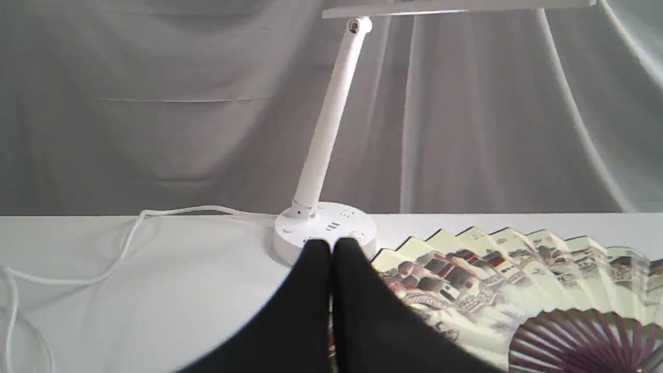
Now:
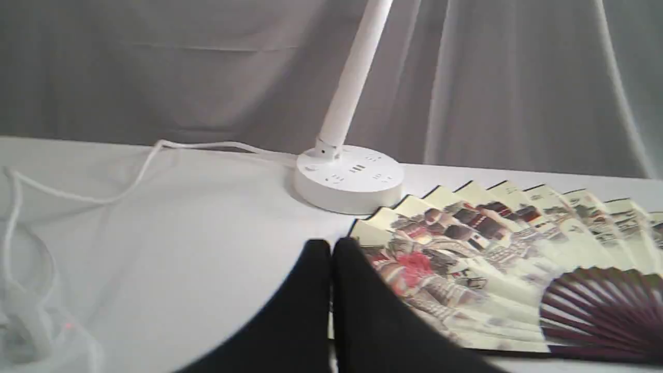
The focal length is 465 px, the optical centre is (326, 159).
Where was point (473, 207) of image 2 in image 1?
[443, 256]
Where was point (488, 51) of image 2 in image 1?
[452, 90]
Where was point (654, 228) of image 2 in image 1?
[611, 263]
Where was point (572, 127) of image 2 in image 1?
[536, 156]
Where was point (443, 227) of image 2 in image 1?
[416, 279]
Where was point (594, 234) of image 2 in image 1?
[556, 275]
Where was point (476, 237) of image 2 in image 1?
[447, 288]
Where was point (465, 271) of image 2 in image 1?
[438, 325]
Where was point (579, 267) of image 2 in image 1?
[542, 311]
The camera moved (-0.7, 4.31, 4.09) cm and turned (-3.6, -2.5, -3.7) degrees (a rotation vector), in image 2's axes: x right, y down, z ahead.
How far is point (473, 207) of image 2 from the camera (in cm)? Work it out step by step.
Match in image 1: (443, 256)
Lens distortion: small
Without the rotation = (443, 256) rotated by (3.6, 2.5, 3.7) degrees = (458, 235)
Shift in y = 235 - 207 = 28 px
Pixels from centre = 235 - 159 = 76 px
Depth = (focal length × move down - pixels from centre × move ahead) / shift = (465 × 4.31 - 76 × 4.09) / 28 = (2004.15 - 310.84) / 28 = 1693.31 / 28 = 60.5 cm
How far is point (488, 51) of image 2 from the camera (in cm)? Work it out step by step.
Match in image 1: (452, 90)
Lens distortion: small
Without the rotation = (452, 90) rotated by (3.6, 2.5, 3.7) degrees = (481, 68)
Shift in y = 68 - 51 = 17 px
Pixels from centre = 68 - 159 = -91 px
Depth = (focal length × move down - pixels from centre × move ahead) / shift = (465 × 4.31 - (-91) × 4.09) / 17 = (2004.15 - (-372.19)) / 17 = 2376.34 / 17 = 139.8 cm
